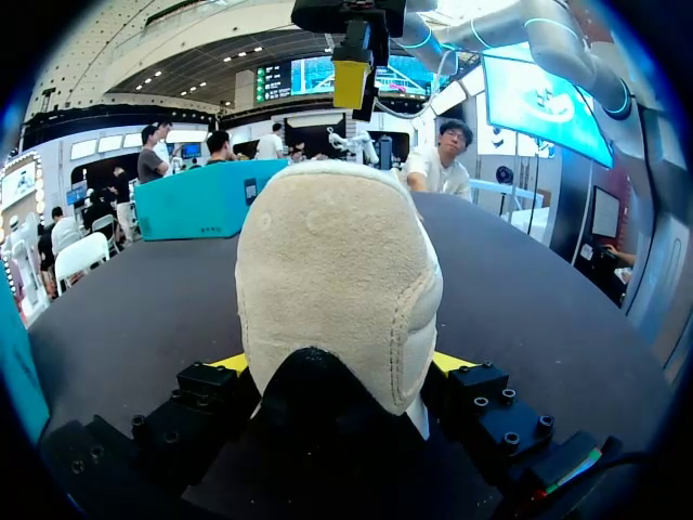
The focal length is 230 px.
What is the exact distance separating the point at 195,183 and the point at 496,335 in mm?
490

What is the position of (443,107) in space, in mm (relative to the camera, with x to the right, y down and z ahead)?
(2597, -4129, 4542)

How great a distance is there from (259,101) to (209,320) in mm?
7796

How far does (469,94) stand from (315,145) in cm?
433.3

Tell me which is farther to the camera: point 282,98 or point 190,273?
point 282,98

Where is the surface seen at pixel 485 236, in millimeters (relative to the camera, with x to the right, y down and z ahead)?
(279, -57, 388)

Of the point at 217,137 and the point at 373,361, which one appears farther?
the point at 217,137

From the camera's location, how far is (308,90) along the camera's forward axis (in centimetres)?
517.9

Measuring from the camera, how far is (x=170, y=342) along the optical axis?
145 millimetres

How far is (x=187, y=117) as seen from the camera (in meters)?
4.889

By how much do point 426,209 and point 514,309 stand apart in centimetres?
44.8

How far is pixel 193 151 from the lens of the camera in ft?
17.443

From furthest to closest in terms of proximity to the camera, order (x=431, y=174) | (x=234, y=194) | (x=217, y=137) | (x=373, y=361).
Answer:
1. (x=217, y=137)
2. (x=431, y=174)
3. (x=234, y=194)
4. (x=373, y=361)

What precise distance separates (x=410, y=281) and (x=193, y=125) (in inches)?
334.77

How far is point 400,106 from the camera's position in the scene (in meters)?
5.645

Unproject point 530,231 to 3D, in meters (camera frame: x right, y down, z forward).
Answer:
(1.450, -0.267, 1.340)

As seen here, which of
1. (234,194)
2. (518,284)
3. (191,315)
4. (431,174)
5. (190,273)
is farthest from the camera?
(431,174)

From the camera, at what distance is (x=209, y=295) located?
0.707 ft

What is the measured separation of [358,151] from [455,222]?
10.913 feet

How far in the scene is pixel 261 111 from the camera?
5777 millimetres

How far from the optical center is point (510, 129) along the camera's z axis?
89.2 centimetres

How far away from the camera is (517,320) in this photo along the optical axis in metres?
0.168

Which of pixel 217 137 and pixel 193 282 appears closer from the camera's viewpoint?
pixel 193 282
